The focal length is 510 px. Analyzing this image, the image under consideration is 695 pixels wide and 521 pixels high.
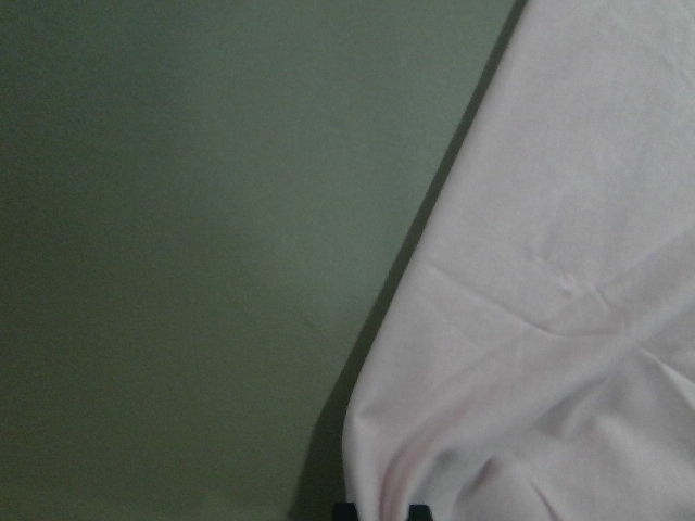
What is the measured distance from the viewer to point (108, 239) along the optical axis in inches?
6.14

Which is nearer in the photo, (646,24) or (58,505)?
(58,505)

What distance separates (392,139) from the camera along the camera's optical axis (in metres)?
0.18

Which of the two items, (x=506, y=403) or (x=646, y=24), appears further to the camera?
(x=646, y=24)

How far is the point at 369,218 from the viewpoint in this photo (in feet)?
0.57

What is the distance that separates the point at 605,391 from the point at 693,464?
49mm

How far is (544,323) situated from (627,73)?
0.342 ft

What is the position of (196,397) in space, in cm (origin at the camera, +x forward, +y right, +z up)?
(15.9, -4.8, -4.2)

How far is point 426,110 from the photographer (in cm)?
17.9

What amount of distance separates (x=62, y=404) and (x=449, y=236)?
0.14 metres

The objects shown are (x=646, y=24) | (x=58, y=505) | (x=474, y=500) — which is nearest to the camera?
(x=58, y=505)

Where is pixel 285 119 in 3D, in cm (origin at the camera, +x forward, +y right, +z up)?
(16.9, -2.1, 4.8)

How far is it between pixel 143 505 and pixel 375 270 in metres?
0.10

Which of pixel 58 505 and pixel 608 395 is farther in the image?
pixel 608 395

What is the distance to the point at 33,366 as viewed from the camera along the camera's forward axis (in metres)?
0.15

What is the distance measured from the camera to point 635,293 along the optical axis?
0.625ft

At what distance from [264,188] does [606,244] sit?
0.421ft

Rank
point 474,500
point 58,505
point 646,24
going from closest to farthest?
point 58,505 < point 474,500 < point 646,24

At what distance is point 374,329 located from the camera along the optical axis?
0.560 feet

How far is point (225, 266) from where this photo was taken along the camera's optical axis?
162 mm

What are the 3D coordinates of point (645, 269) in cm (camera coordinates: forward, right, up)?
(19.3, 11.4, -0.2)

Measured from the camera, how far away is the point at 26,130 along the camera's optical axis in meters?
0.15

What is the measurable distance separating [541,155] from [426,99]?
4.8 cm
